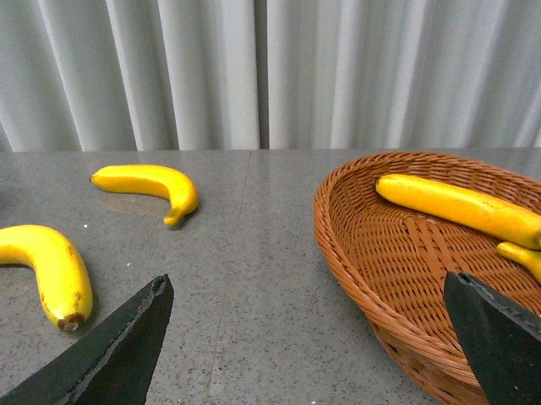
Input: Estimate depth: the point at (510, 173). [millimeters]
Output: about 375 millimeters
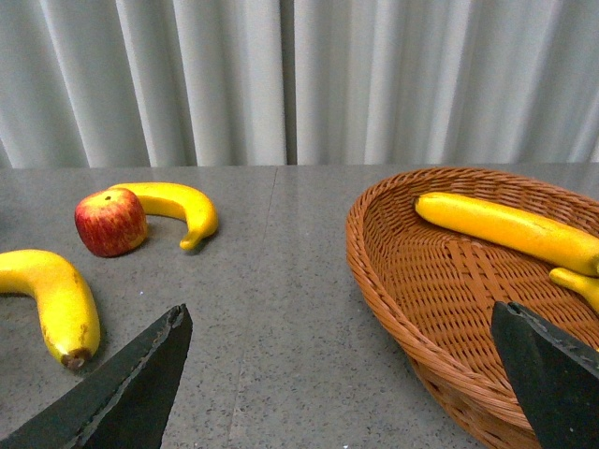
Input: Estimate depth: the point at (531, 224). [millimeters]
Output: about 352 millimeters
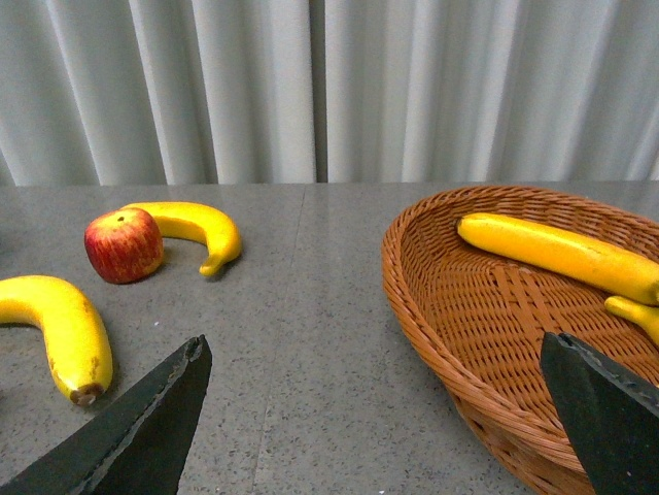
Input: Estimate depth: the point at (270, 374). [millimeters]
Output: about 297 millimeters
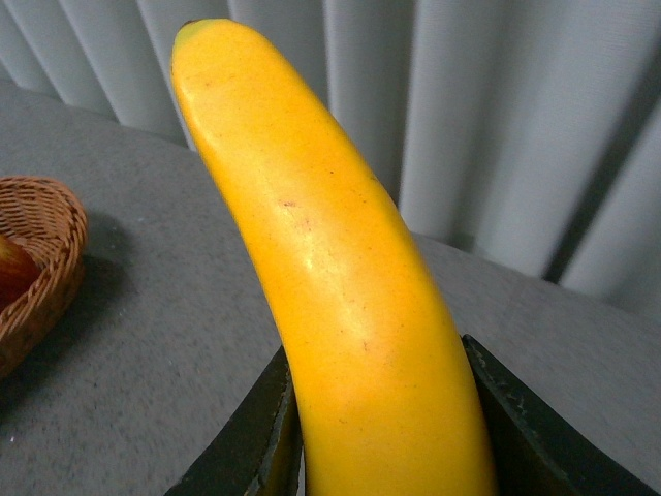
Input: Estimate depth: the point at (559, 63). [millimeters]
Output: about 277 millimeters
